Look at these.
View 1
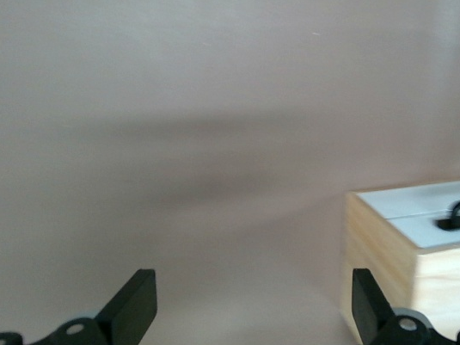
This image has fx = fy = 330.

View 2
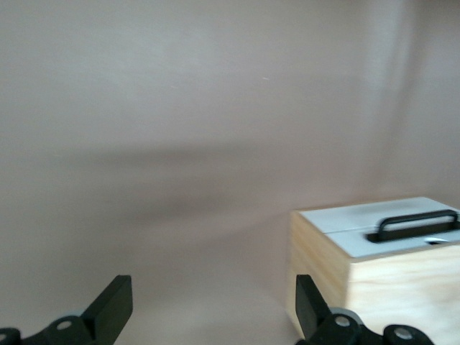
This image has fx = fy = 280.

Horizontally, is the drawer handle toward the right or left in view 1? Right.
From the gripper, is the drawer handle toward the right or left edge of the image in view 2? Right.
